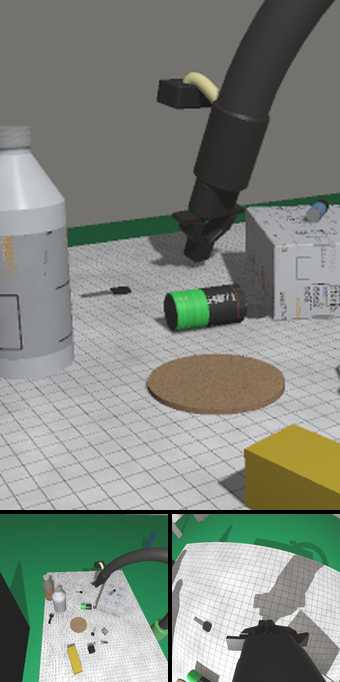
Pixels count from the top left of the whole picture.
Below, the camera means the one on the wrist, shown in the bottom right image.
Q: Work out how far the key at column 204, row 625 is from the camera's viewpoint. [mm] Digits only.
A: 167
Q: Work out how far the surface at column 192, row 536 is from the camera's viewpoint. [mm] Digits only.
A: 1487
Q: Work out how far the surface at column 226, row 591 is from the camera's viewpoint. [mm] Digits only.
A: 185
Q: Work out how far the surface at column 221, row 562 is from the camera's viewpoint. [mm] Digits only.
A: 205
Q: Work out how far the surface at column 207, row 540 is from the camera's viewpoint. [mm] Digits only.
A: 1365
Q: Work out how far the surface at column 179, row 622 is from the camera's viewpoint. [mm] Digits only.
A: 174
